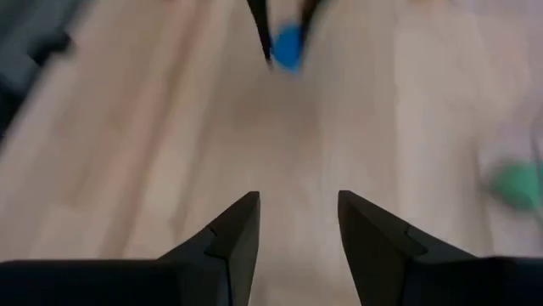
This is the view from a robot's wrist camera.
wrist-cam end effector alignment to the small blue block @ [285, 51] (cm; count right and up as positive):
[-0.1, 5.6]
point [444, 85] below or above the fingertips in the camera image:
above
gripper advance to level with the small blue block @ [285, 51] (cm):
15.4
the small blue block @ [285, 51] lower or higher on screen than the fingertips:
higher
